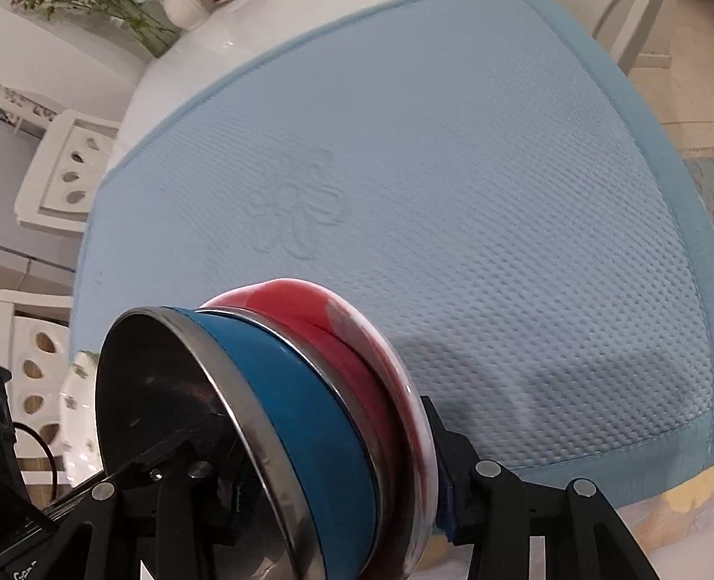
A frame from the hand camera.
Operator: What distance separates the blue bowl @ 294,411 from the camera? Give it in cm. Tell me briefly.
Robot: The depth of the blue bowl @ 294,411 is 6.9 cm.
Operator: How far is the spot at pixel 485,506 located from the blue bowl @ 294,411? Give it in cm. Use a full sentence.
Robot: The straight-line distance between the spot at pixel 485,506 and the blue bowl @ 294,411 is 5.1 cm.
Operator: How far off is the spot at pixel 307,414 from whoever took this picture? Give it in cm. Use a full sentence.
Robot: From the viewpoint of this photo, the spot at pixel 307,414 is 7.1 cm away.
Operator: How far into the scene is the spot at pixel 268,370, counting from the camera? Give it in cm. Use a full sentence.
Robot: The estimated depth of the spot at pixel 268,370 from the camera is 7.4 cm.
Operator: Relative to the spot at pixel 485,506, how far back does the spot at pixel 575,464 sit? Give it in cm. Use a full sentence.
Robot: Along the optical axis, the spot at pixel 575,464 is offset behind the spot at pixel 485,506 by 7.2 cm.
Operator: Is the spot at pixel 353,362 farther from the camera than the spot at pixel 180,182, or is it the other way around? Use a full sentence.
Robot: Of the spot at pixel 353,362 and the spot at pixel 180,182, the more distant from the viewpoint is the spot at pixel 180,182.
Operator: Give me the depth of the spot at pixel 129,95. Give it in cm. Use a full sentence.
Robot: The scene depth at the spot at pixel 129,95 is 65.8 cm.
